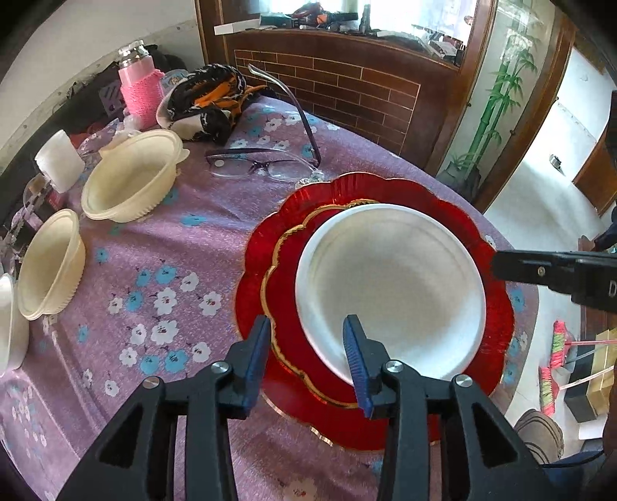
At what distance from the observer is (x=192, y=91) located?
10.28 inches

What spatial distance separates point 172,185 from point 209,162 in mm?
56

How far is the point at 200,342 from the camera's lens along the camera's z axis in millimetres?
165

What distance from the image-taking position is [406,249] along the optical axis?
0.170 m

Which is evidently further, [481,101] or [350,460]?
[481,101]

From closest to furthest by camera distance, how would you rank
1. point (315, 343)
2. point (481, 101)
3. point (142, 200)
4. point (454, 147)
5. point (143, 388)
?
point (143, 388) < point (315, 343) < point (142, 200) < point (481, 101) < point (454, 147)

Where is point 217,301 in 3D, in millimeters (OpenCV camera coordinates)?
(-73, 34, 182)

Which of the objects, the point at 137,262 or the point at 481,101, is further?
the point at 481,101

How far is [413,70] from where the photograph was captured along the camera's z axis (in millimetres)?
510

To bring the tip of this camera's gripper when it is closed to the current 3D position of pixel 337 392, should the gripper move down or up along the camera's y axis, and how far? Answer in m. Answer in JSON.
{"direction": "down", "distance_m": 0.045}

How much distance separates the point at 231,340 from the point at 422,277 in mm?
153

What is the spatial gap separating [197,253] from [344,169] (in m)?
0.178

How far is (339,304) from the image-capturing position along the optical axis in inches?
6.01

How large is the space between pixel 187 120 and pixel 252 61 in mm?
949

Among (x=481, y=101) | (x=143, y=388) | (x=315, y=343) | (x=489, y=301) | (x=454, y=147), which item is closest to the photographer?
(x=143, y=388)

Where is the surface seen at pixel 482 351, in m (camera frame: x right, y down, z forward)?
(0.133, 0.069, 0.133)

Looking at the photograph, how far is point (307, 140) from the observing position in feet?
0.895

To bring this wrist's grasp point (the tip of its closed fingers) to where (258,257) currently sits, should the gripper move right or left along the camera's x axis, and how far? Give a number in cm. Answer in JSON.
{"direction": "left", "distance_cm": 3.3}

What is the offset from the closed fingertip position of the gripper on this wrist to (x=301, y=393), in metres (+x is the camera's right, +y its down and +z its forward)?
(-0.003, 0.042, -0.011)

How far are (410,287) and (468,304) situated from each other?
0.155 feet

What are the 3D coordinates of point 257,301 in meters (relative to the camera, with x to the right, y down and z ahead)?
(-0.032, 0.027, 0.147)

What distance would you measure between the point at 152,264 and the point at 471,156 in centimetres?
104.6

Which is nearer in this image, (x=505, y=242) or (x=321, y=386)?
(x=321, y=386)

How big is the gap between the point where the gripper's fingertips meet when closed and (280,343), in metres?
0.025

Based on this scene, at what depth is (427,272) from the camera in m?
0.164

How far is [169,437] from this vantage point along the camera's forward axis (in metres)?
0.053

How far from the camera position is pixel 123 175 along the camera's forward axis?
9.40 inches
